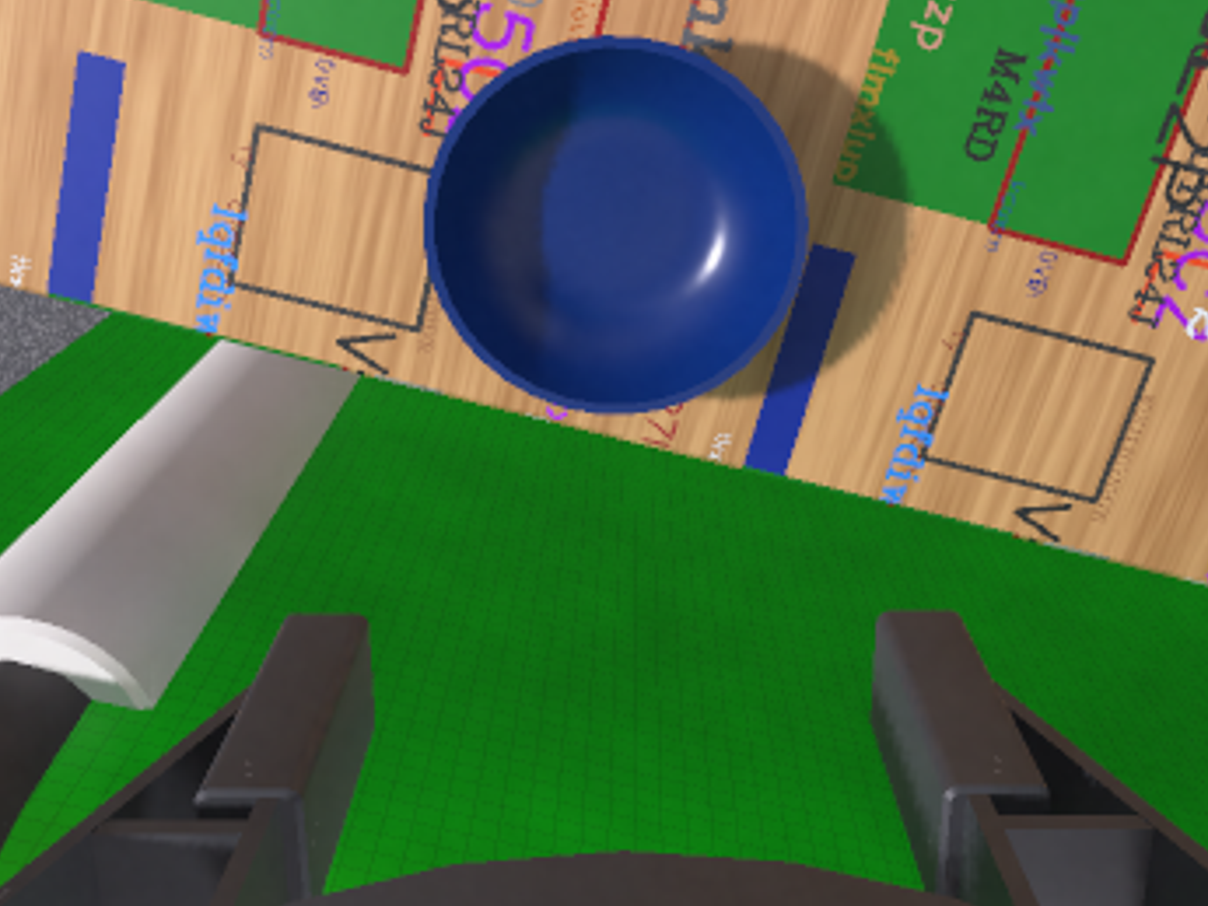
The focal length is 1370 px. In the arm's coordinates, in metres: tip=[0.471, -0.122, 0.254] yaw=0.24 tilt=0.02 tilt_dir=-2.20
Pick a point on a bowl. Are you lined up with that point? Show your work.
Bowl: pixel (614, 225)
Going straight down, the gripper lands at: (633, 200)
Gap right in the picture ≈ -0.005 m
Gap up in the picture ≈ -0.007 m
Picture right, in the arm's axes = (cos(yaw), sin(yaw)) = (cos(0.24), sin(0.24)) = (0.971, 0.238)
Picture up, in the arm's axes = (-sin(yaw), cos(yaw)) = (-0.238, 0.971)
Move = gap right · picture right + gap up · picture up = -0.005 · (0.971, 0.238) + (-0.007) · (-0.238, 0.971) = (-0.003, -0.008) m
New position = tip + move = (0.471, -0.122) + (-0.003, -0.008) = (0.468, -0.130) m
Distance to move = √((-0.003)² + (-0.008)²) = 0.009 m
Lined up (within 0.02 m)? 0.009 < 0.02, so yes
